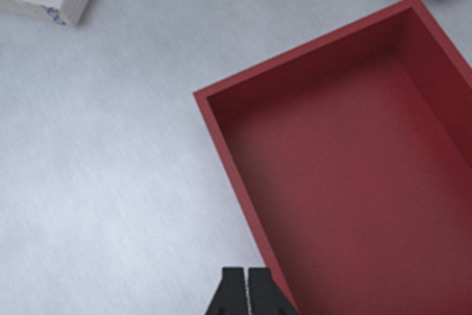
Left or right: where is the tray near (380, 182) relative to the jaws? Right
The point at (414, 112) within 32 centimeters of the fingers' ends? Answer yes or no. Yes
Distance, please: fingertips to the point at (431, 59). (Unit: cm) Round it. 15 centimeters
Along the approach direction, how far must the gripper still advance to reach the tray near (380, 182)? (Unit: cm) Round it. 9 centimeters
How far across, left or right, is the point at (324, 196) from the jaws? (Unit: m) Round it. Right 0.05 meters
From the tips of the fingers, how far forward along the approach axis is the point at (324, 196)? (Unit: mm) 92 millimeters
